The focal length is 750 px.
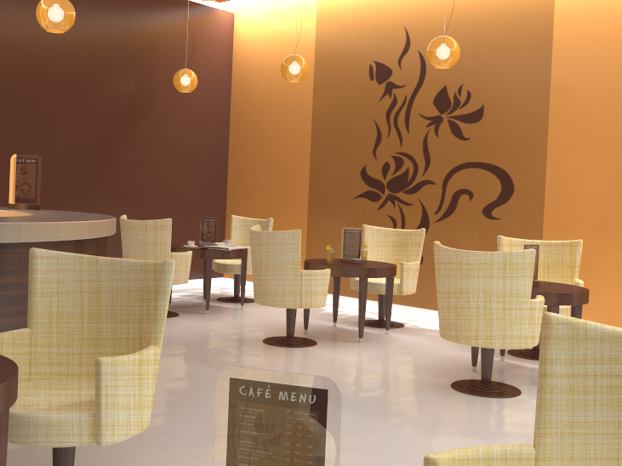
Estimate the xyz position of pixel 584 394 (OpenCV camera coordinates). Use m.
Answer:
(0.69, 0.41, 1.94)

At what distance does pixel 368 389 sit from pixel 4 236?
2.63m

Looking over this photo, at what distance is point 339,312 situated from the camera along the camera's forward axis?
8541 millimetres

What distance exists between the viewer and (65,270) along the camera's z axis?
3287 millimetres

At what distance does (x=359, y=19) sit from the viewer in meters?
9.01

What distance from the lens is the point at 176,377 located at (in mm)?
5234

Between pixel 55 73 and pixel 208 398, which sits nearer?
pixel 208 398

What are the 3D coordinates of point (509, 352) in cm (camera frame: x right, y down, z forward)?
(172, 104, 666)

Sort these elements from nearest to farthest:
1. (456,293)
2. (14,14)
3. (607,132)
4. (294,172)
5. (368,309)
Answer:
(456,293) < (607,132) < (14,14) < (368,309) < (294,172)

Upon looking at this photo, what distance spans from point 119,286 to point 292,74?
4.96 meters

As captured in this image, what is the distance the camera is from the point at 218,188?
10.4 metres

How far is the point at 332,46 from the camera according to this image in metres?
9.28

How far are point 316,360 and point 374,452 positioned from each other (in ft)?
6.91

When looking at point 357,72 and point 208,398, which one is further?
point 357,72

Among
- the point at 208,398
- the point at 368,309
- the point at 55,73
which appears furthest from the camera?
the point at 368,309

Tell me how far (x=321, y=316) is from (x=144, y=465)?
4.72 metres

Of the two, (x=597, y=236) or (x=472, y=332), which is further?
(x=597, y=236)

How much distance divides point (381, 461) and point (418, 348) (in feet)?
9.80

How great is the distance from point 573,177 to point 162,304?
17.8 feet

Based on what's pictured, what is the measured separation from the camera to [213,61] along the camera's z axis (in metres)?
10.2

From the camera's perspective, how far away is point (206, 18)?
10.0 m

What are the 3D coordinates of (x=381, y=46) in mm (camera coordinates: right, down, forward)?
(825, -2185, 8797)

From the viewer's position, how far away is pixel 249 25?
10229mm
